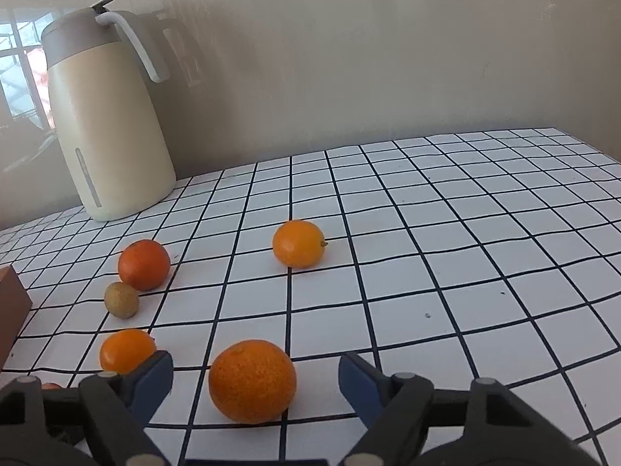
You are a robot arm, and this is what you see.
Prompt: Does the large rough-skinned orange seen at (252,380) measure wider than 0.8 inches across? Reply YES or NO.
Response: YES.

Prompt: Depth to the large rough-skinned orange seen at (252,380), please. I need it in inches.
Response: 6.0 inches.

